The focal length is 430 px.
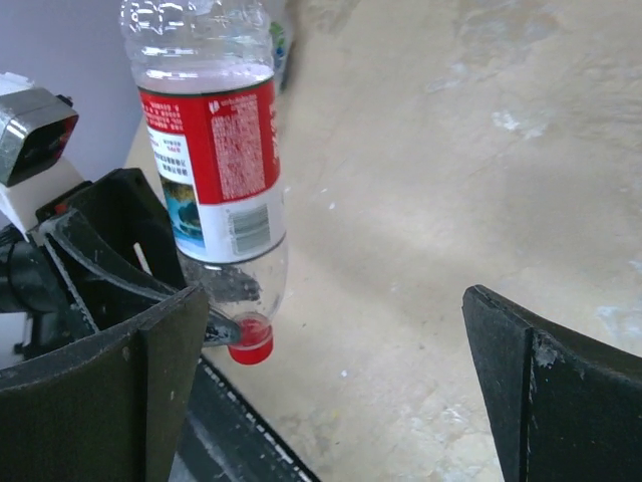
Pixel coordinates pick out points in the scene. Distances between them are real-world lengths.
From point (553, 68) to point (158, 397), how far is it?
354 millimetres

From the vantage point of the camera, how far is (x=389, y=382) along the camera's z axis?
0.368 m

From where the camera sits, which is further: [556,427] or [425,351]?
[425,351]

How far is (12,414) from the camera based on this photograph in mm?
62

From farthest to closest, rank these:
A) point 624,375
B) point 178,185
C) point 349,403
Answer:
point 349,403 → point 178,185 → point 624,375

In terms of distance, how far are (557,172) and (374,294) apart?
0.180m

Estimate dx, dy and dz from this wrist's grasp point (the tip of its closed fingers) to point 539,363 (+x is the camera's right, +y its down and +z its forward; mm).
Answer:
(43, 9, -58)

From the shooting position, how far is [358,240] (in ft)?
1.367

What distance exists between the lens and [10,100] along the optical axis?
0.721 feet

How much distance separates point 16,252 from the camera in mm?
266

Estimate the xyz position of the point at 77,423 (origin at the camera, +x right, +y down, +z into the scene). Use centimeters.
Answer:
(-4.3, 3.2, 7.7)

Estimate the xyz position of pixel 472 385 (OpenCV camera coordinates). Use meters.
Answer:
(0.116, 0.110, 0.323)

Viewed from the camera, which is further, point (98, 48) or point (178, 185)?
point (98, 48)

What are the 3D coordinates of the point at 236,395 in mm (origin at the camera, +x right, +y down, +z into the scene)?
(-95, 173, 486)

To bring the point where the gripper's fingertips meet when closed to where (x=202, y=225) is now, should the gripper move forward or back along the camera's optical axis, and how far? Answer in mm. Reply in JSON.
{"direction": "forward", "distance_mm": 69}

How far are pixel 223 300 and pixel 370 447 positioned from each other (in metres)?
0.211

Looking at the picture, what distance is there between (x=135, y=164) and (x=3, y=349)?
37.2 cm

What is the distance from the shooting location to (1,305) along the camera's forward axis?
0.275 m

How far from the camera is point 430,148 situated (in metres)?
0.383

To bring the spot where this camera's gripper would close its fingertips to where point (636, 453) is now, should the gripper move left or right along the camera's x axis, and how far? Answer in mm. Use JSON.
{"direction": "right", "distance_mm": 42}

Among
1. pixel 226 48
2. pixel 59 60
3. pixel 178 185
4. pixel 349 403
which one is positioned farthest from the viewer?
pixel 59 60

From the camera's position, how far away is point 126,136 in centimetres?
78.1

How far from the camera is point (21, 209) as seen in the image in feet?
0.773

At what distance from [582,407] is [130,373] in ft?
0.301

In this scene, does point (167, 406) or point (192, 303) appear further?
point (192, 303)

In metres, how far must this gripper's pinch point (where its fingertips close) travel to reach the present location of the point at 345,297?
0.268

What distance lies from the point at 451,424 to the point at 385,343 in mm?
84
